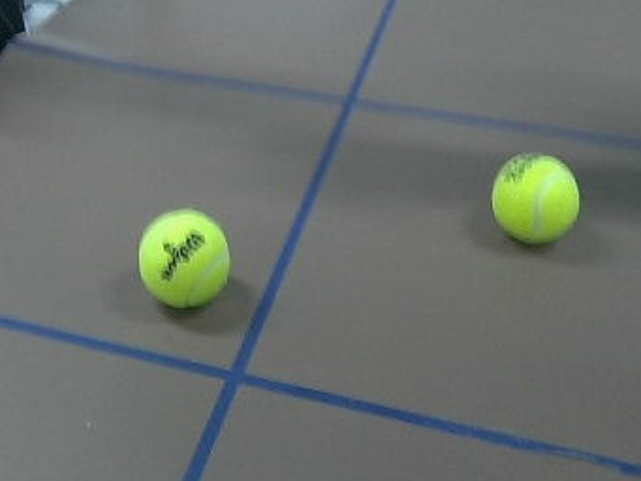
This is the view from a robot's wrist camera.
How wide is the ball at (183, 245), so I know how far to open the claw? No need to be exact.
about 7 cm

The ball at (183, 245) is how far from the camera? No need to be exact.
about 63 cm

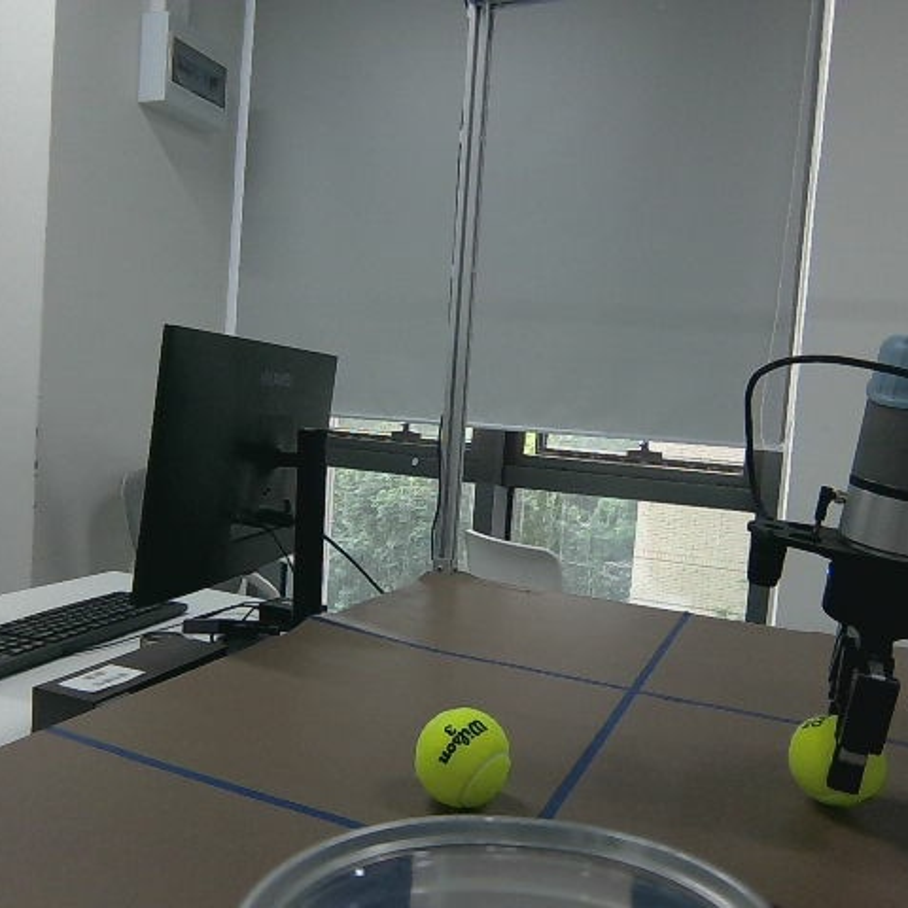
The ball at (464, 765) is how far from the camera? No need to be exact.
about 61 cm

